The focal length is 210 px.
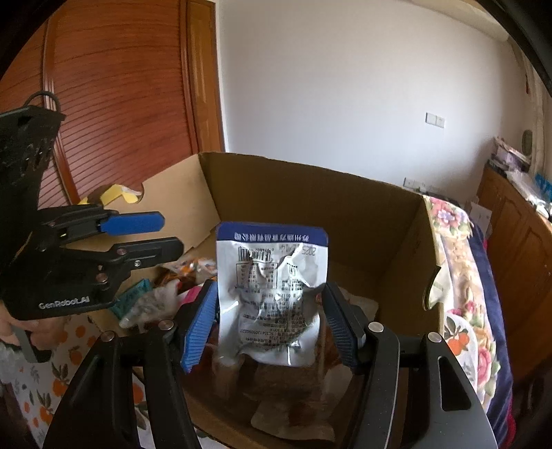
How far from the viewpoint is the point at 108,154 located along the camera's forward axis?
0.606m

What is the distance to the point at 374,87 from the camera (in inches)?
48.15

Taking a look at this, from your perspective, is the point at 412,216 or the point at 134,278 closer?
the point at 412,216

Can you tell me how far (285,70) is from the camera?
4.674 feet

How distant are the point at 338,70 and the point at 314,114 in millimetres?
453

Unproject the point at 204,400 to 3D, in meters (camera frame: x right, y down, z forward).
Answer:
(-0.058, 0.150, 0.134)

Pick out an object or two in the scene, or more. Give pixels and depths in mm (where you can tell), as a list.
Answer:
- floral bedspread [459,263]
- silver pouch [273,294]: 104 mm
- open cardboard box [311,200]: 244 mm

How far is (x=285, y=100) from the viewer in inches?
62.62

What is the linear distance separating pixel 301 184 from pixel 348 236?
0.083 metres

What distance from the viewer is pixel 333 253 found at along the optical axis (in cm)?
26.8

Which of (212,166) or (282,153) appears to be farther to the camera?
(282,153)

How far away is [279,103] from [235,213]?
66.89 inches

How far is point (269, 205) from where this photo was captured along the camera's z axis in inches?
11.02

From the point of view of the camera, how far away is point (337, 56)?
1185 millimetres

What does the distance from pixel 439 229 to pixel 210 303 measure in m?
0.989

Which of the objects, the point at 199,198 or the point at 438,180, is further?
the point at 438,180

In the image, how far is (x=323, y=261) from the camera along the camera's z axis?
11.7cm

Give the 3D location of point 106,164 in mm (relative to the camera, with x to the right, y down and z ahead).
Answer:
(-629, -246, 609)
